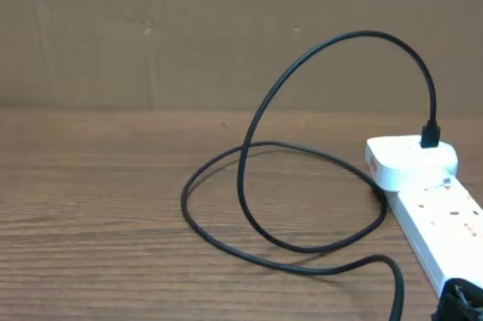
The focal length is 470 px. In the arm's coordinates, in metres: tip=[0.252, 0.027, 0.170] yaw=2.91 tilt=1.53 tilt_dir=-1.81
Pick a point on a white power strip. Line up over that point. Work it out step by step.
White power strip: at (463, 248)
Where the gripper would land: below the image
Error right in the image ≈ 0.176 m
Error up in the image ≈ 0.192 m
Image right, in the arm's axes = (cos(yaw), sin(yaw)) = (cos(2.91), sin(2.91)) = (-0.973, 0.230)
Image up, in the arm's axes = (-sin(yaw), cos(yaw)) = (-0.230, -0.973)
Move = error right * image right + error up * image up = 0.176 * (-0.973, 0.230) + 0.192 * (-0.230, -0.973) = (-0.215, -0.146) m
Goal = tip + move = (0.252, 0.027) + (-0.215, -0.146) = (0.037, -0.119) m
Length of the move = sqrt((-0.215)^2 + (-0.146)^2) = 0.260 m
Lined up before the move (within 0.02 m)? 0.260 >= 0.02, so no
